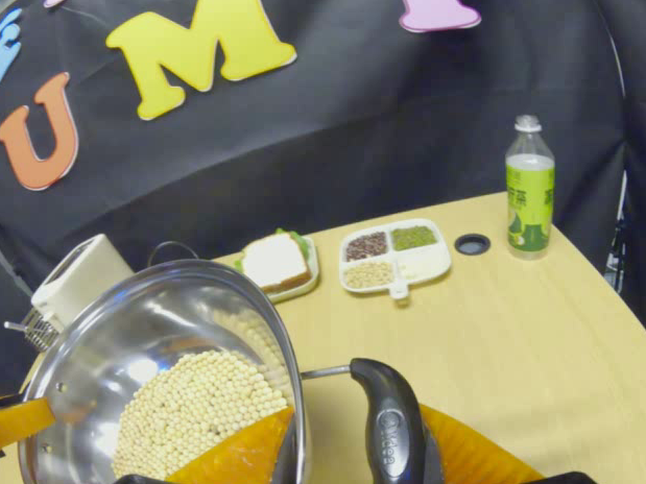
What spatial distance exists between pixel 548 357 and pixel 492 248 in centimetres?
21.4

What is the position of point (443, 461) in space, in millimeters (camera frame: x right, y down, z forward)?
(36, 76, 78)

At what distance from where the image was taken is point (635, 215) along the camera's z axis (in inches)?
22.29

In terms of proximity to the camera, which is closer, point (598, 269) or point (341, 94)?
point (341, 94)

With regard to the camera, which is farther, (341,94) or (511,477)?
(341,94)

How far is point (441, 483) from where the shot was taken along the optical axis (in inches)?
2.59

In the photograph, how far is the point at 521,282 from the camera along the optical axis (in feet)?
1.20

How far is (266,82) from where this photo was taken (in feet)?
1.99

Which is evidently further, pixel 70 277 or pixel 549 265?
pixel 70 277

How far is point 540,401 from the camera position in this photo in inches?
8.91

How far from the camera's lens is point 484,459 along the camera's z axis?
2.92 inches

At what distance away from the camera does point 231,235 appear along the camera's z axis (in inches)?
30.48

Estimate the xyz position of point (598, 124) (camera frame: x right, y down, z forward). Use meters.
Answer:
(0.622, -0.341, 0.539)

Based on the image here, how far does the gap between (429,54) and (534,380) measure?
659 millimetres

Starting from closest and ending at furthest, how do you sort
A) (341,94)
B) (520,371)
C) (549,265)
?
(520,371)
(549,265)
(341,94)

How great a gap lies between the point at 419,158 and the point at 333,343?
1.609 ft

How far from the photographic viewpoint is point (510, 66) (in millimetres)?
537

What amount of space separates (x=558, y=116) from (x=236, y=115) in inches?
27.43

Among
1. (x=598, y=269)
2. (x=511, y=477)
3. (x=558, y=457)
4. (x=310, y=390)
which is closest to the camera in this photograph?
(x=511, y=477)

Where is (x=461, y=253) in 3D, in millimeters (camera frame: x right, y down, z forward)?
(198, 16, 453)

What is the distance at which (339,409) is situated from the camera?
292mm

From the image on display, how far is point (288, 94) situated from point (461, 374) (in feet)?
2.05

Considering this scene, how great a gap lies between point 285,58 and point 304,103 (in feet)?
0.39
